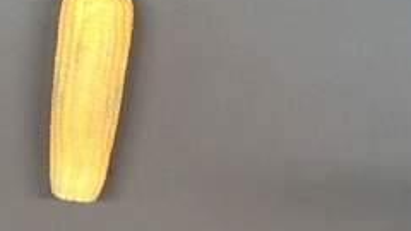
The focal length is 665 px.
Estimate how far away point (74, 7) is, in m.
0.445
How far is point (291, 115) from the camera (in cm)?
50.7
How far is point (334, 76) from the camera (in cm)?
50.0
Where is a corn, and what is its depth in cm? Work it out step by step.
Pixel: (89, 91)
Edges: (52, 88), (123, 96)
Span in the image = sqrt((123 - 52)^2 + (96 - 88)^2) = 71 px
Physical span ≈ 5.0 cm
Depth = focal length * physical span / span in the image = 665 * 5.0 / 71 = 46.8 cm
